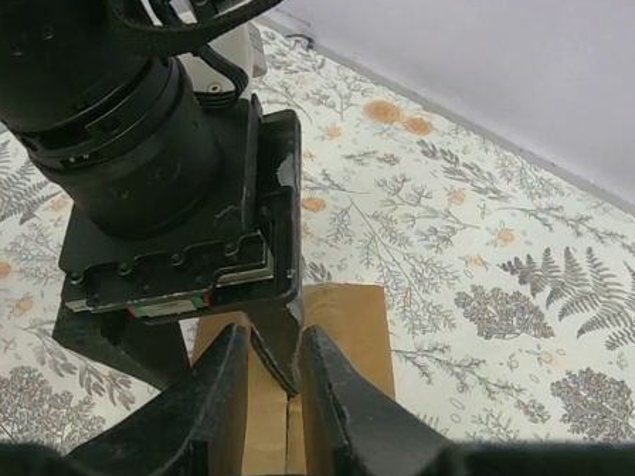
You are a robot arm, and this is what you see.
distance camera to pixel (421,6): 0.64 m
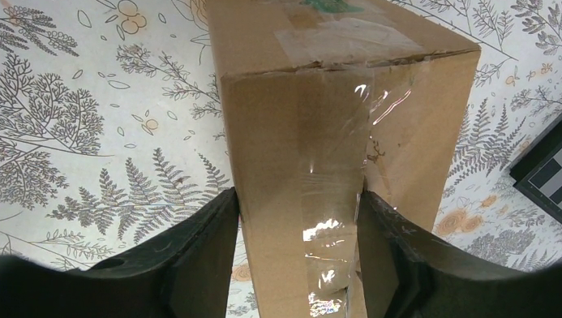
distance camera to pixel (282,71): 0.10 m
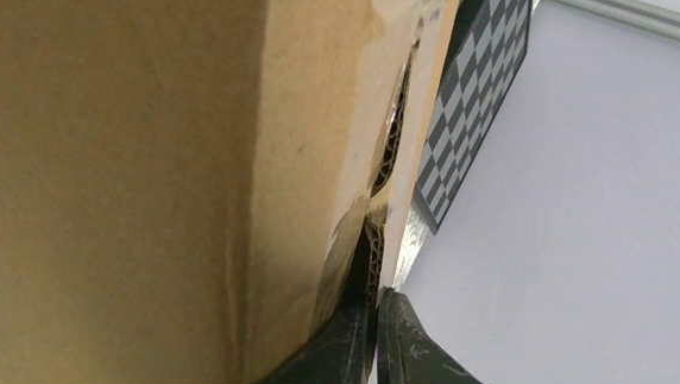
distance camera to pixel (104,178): 0.08 m
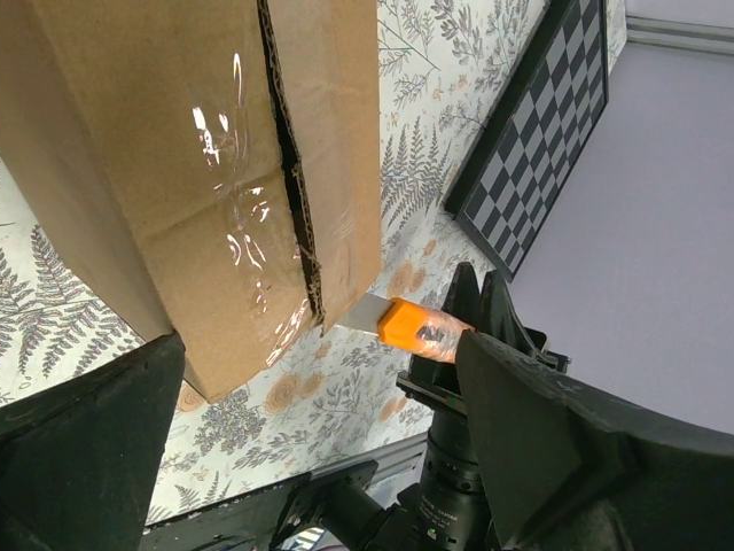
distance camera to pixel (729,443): 0.07 m
